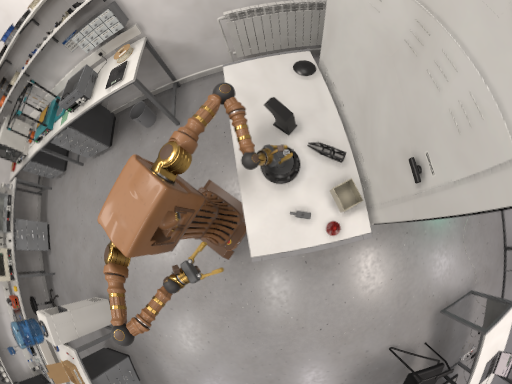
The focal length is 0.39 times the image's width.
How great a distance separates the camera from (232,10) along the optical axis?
124.9 centimetres

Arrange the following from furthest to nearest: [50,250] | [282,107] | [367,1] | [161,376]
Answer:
[50,250] → [161,376] → [282,107] → [367,1]

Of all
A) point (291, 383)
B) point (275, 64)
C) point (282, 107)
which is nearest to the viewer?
point (282, 107)

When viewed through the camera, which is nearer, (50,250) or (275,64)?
(275,64)

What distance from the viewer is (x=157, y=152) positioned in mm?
1988

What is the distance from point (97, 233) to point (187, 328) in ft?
5.285

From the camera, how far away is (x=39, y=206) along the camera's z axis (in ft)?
7.541

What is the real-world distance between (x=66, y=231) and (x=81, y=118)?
5.906 ft

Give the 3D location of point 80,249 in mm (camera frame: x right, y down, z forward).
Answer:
(-2466, 808, 1967)

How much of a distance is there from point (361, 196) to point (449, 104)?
664mm

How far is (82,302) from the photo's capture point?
1.481m

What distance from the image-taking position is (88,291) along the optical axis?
72.57 inches

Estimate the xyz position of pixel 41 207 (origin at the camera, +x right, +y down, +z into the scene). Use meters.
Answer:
(-4.270, 0.309, 2.322)

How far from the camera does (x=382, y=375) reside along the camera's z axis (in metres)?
1.191

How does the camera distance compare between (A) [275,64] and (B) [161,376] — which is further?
(B) [161,376]

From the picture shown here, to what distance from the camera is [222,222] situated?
1.379 metres

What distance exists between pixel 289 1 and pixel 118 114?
2.559 m

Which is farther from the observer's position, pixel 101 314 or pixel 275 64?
pixel 101 314

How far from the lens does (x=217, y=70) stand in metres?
2.046

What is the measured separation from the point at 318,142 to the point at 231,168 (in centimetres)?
102.9

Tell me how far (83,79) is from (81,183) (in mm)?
1687

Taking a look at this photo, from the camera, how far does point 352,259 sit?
5.001ft

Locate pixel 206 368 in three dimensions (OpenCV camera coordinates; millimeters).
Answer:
(-524, 1868, 1491)
